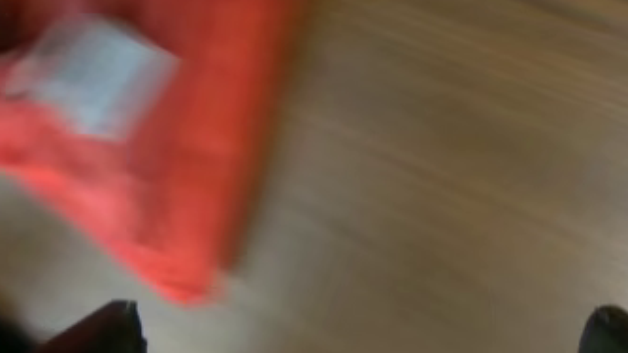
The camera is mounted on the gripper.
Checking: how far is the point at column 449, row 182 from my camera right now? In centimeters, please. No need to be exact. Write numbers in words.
Twenty-one centimetres.
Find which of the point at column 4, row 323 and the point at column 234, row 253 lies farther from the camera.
The point at column 4, row 323.
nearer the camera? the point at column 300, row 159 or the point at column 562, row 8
The point at column 562, row 8.
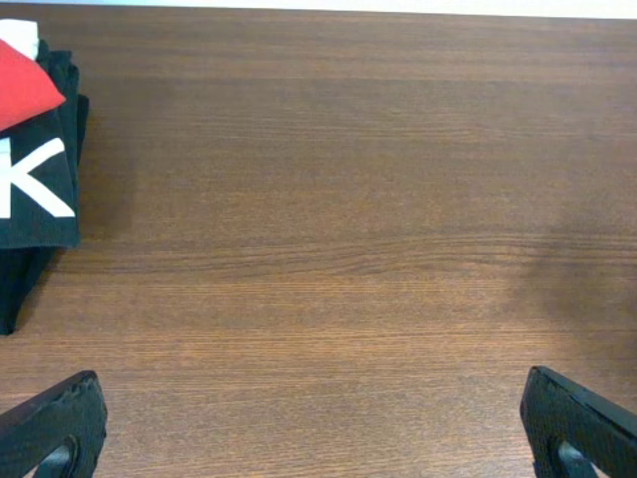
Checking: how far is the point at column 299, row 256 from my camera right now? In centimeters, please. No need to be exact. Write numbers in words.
Forty-two centimetres.
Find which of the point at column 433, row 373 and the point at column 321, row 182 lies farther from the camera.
The point at column 321, row 182.
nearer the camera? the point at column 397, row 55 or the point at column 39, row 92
The point at column 39, row 92.
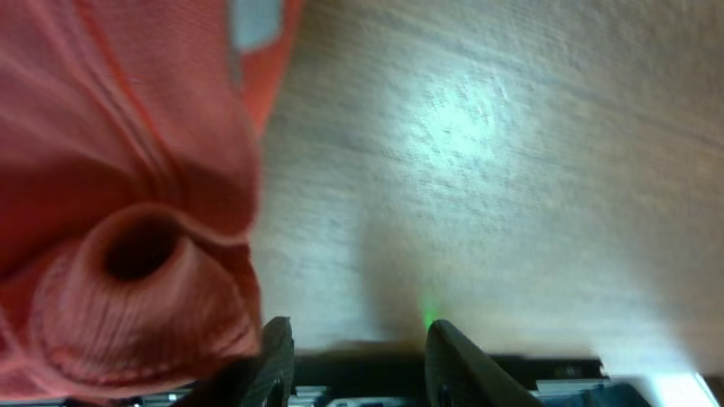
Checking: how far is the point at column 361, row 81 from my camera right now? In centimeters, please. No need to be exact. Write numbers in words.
Ten centimetres.
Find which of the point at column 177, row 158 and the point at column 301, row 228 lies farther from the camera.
The point at column 301, row 228.
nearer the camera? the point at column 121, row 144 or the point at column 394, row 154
The point at column 121, row 144.
